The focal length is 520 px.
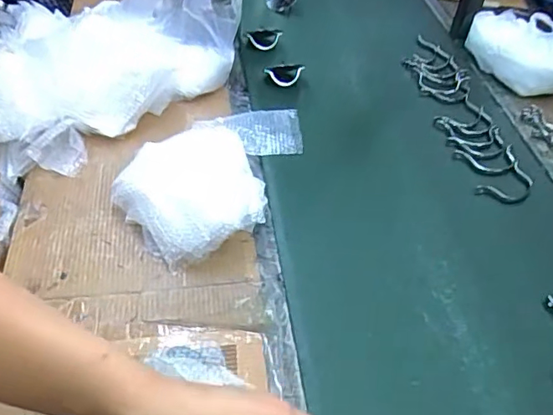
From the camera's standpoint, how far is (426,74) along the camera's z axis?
1061mm

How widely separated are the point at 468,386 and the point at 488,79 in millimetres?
680

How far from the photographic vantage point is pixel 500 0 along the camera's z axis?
52.76 inches

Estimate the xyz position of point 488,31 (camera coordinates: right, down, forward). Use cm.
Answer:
(44.6, -37.1, 108.2)

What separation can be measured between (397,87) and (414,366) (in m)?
0.631

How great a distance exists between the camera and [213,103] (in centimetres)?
97.1

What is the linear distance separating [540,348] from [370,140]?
1.698 ft

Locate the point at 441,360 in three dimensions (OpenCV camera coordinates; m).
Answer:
(0.203, 0.188, 0.637)

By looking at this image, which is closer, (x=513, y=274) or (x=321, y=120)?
(x=513, y=274)

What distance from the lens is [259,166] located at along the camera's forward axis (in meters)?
0.887

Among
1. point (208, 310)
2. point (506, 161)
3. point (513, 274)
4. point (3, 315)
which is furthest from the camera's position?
point (506, 161)

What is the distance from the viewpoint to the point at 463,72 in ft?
3.402

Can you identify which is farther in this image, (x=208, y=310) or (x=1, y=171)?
(x=1, y=171)

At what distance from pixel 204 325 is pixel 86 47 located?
0.522m

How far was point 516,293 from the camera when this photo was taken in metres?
0.704

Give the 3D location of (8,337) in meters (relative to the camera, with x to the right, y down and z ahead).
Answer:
(-0.150, 0.073, 0.303)

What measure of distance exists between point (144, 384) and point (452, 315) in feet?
1.616

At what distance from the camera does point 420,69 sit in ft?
3.503

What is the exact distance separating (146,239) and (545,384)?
542mm

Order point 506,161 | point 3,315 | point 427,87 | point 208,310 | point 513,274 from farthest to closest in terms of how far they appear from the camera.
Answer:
1. point 427,87
2. point 506,161
3. point 513,274
4. point 208,310
5. point 3,315

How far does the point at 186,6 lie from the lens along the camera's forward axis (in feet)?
3.075

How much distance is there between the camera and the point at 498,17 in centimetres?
106.1
